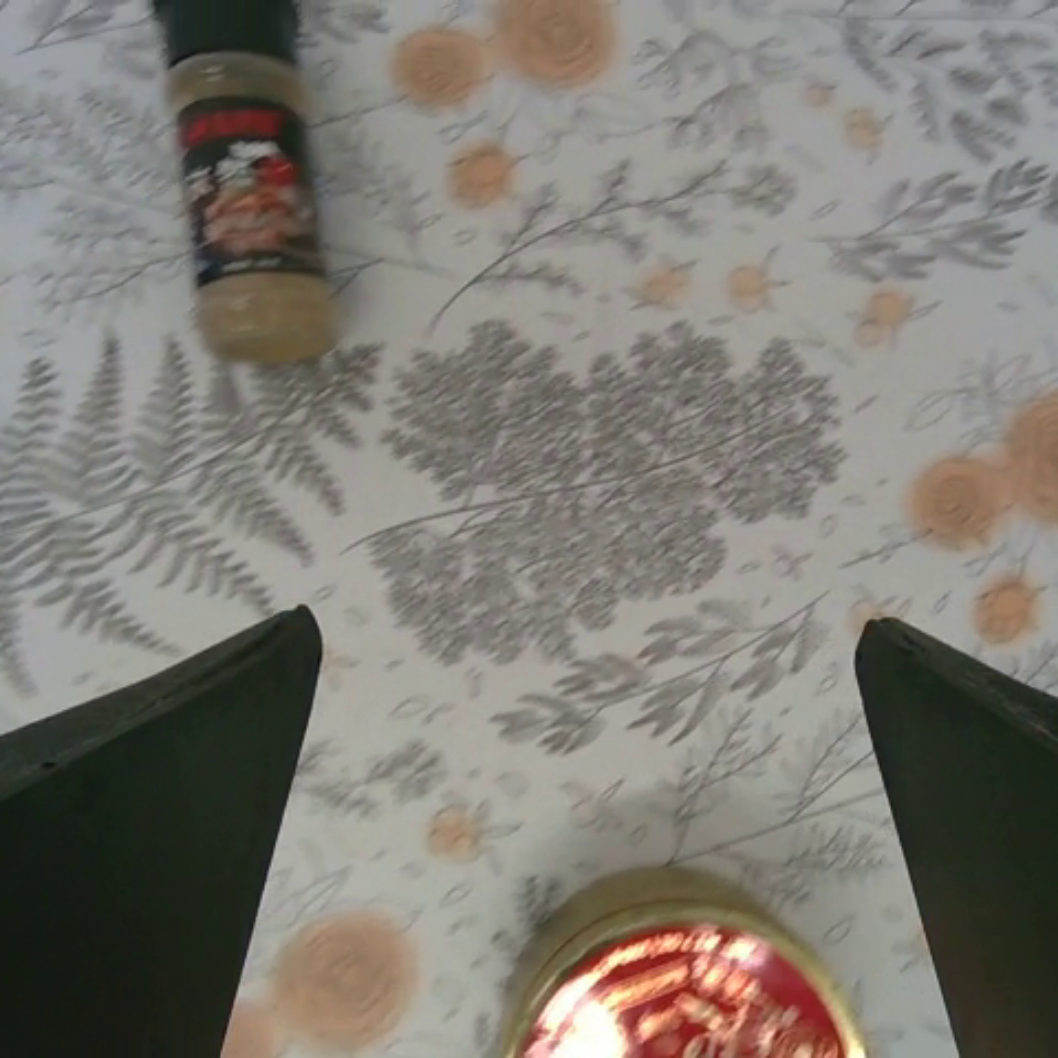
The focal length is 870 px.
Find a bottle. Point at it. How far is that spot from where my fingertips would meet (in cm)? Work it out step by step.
Where the fingertips would meet: at (585, 637), depth ≈ 14.9 cm
Bottle: at (243, 186), depth ≈ 23.2 cm
Forward = object depth - fingertip depth = 23.2 - 14.9 = 8.3 cm
Right of the fingertips ≈ -9.3 cm
Down from the fingertips ≈ -11.0 cm
Straight-line distance = √(forward² + right² + down²) = √(8.3² + (-9.3)² + (-11.0)²) = 16.6 cm
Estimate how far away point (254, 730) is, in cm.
12.3
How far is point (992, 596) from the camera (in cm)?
28.1
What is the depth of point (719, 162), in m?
0.283
